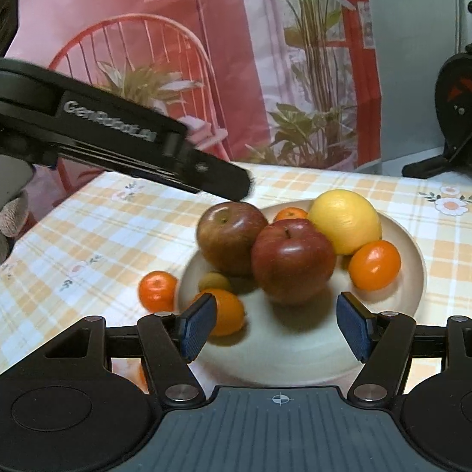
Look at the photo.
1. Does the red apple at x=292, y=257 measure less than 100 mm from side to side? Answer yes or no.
yes
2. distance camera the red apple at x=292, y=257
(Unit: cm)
20.8 cm.
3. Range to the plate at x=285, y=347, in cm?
It's 21.5 cm away.
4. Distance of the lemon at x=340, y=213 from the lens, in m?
I'd say 0.249 m.
